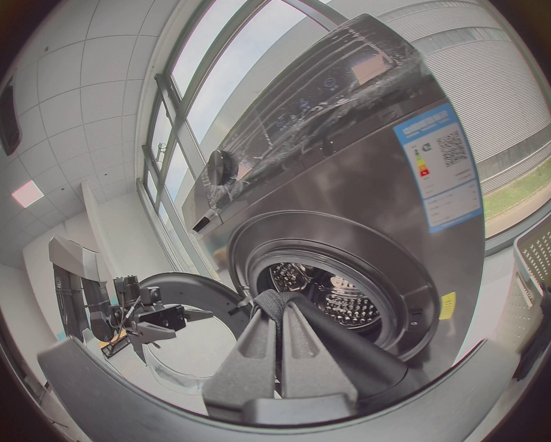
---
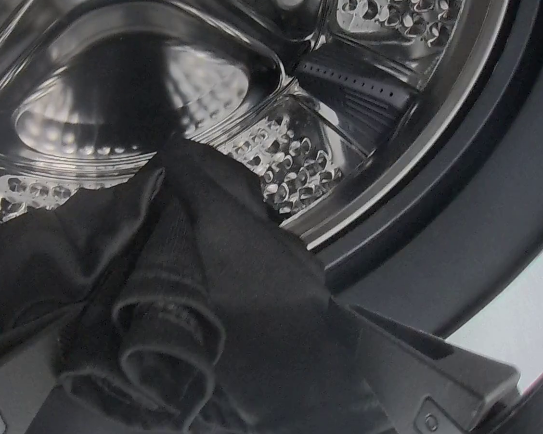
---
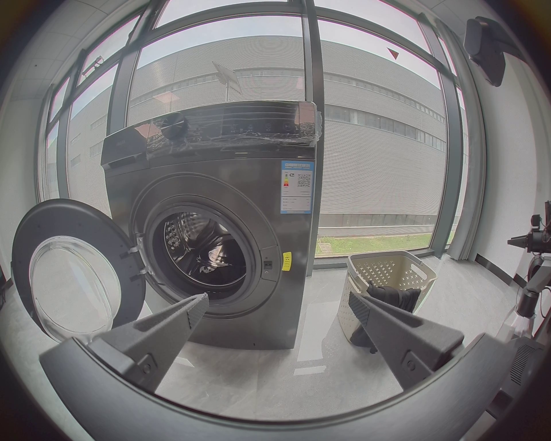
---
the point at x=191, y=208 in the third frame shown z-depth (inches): 12.4
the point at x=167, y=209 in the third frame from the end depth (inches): 92.1
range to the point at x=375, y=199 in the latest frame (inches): 38.5
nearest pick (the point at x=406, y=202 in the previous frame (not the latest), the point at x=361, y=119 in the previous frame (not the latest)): point at x=406, y=202 in the previous frame (not the latest)
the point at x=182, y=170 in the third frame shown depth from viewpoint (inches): 11.1
